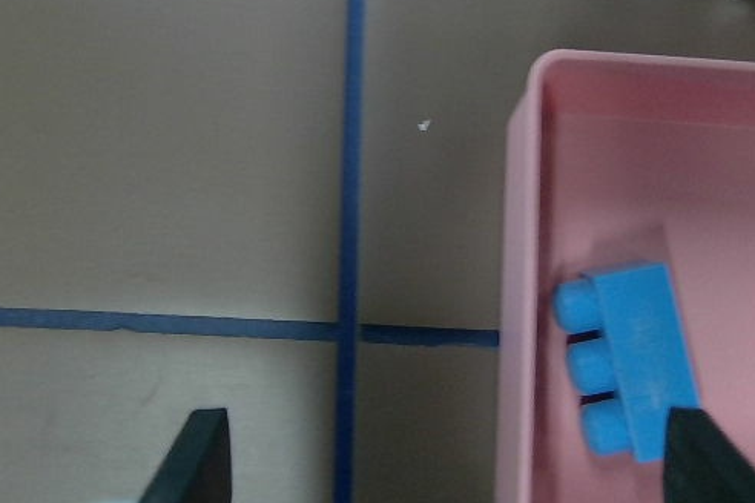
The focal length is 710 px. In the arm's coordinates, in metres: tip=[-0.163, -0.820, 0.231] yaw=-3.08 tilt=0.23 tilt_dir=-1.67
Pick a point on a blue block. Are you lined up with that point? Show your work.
Blue block: at (636, 359)
Spot straight below the gripper: (409, 315)
Error right in the image ≈ 0.112 m
Error up in the image ≈ -0.021 m
Image right, in the arm's axes = (cos(yaw), sin(yaw)) = (cos(-3.08), sin(-3.08)) = (-0.998, -0.062)
Image up, in the arm's axes = (-sin(yaw), cos(yaw)) = (0.062, -0.998)
Move = error right * image right + error up * image up = 0.112 * (-0.998, -0.062) + (-0.021) * (0.062, -0.998) = (-0.113, 0.014) m
Goal = tip + move = (-0.163, -0.820) + (-0.113, 0.014) = (-0.276, -0.806) m
Distance to move = sqrt((-0.113)^2 + 0.014^2) = 0.114 m
Lined up (within 0.02 m)? 0.114 >= 0.02, so no
